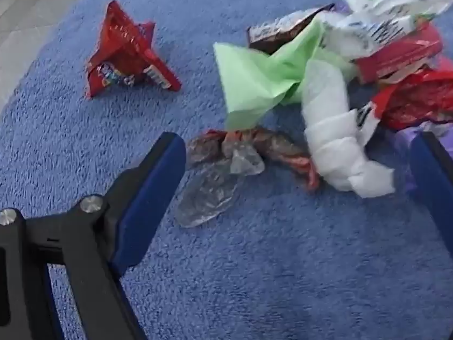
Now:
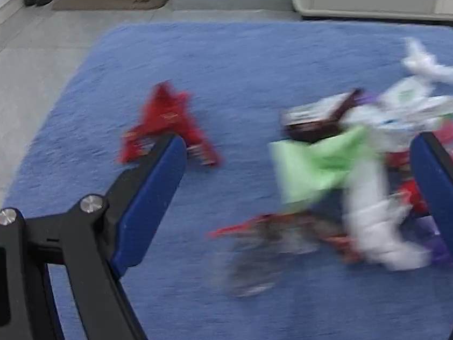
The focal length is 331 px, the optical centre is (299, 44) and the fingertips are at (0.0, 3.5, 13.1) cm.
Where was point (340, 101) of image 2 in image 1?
[309, 13]
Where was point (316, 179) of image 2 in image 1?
[270, 88]
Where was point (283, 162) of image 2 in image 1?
[226, 63]
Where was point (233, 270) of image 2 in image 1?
[183, 198]
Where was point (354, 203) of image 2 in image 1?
[312, 115]
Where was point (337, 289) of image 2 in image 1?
[296, 221]
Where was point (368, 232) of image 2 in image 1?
[327, 149]
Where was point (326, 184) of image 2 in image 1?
[280, 92]
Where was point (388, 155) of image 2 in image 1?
[353, 65]
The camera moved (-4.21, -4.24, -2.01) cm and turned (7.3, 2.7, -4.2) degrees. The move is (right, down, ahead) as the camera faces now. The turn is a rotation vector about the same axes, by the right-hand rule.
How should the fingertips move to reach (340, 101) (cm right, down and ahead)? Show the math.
Same point in image 1: (309, 13)
Lens distortion: small
With the camera's turn undone = (309, 13) rotated by (-7.3, -2.7, 4.2) degrees = (294, 55)
Parallax in x = 294 - 340 = -46 px
Pixels from centre = 294 - 299 = -5 px
Depth = (focal length * move right - pixels from centre * move ahead) / parallax = (331 * (-4.21) - (-5) * (-2.01)) / (-46) = (-1393.51 - 10.05) / (-46) = -1403.56 / (-46) = 30.5 cm
Right of the camera = (x - centre x) * depth / focal length = (340 - 299) * 30.5 / 331 = 3.8 cm
Down from the camera = (y - centre y) * depth / focal length = (101 - 44) * 30.5 / 331 = 5.3 cm
Offset = (right, down, depth) - fingertips = (3.8, 5.3, 30.5) - (0.0, 3.5, 13.1) = (3.8, 1.8, 17.4) cm
Between the fingers? no
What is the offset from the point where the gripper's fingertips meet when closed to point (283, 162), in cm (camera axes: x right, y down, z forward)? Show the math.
Same point in image 1: (226, 63)
Lens distortion: small
With the camera's turn undone = (226, 63) rotated by (-7.3, -2.7, 4.2) degrees = (205, 100)
Parallax in x = 205 - 283 = -78 px
Pixels from centre = 205 - 299 = -94 px
Depth = (focal length * move right - pixels from centre * move ahead) / parallax = (331 * (-4.21) - (-94) * (-2.01)) / (-78) = (-1393.51 - 188.94) / (-78) = -1582.45 / (-78) = 20.3 cm
Right of the camera ≈ -1.0 cm
Down from the camera ≈ 7.5 cm
Offset = (right, down, depth) - fingertips = (-1.0, 7.5, 20.3) - (0.0, 3.5, 13.1) = (-1.0, 4.0, 7.2) cm
Between the fingers? no
